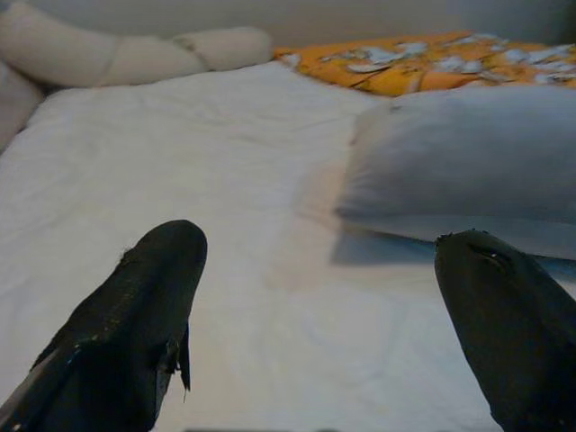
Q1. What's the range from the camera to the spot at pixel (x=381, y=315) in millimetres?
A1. 351 millimeters.

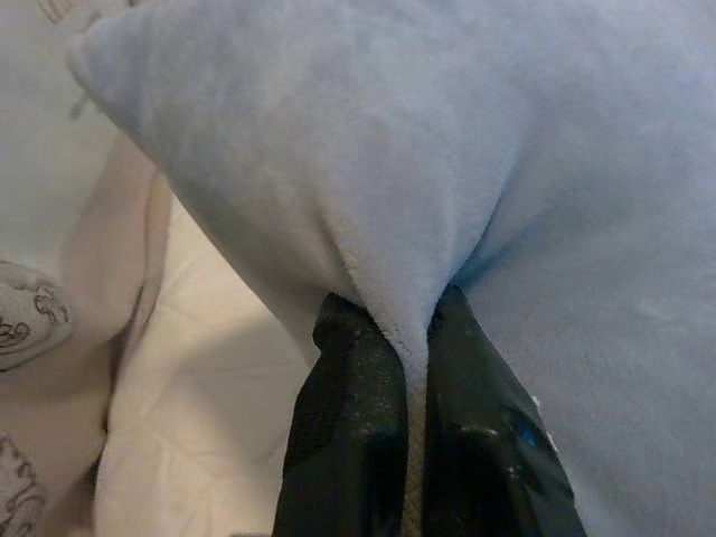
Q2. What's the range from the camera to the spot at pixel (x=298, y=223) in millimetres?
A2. 87 millimeters.

